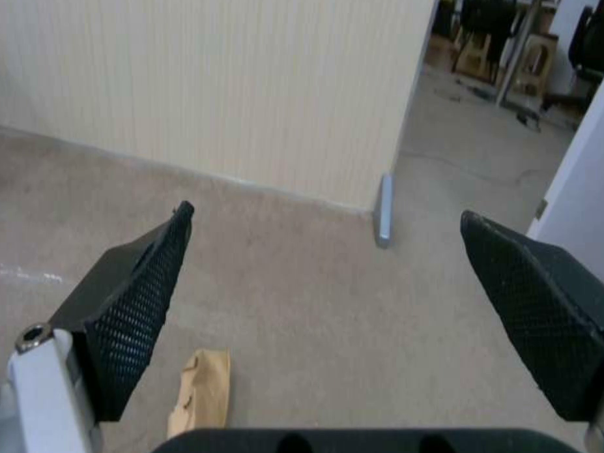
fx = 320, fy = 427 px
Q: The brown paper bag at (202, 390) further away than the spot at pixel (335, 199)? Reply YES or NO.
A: NO
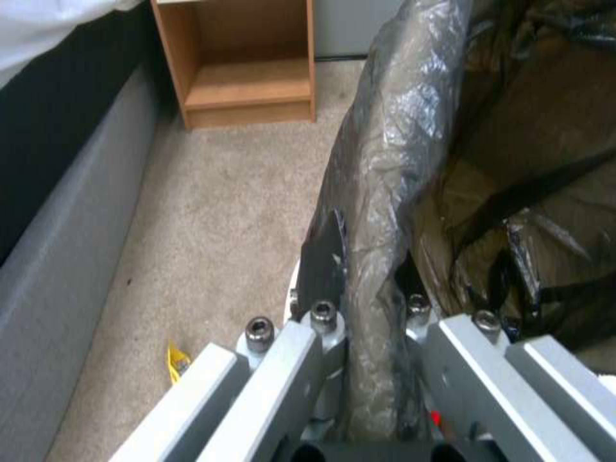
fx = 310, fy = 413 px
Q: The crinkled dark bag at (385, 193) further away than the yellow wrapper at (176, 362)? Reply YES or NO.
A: NO
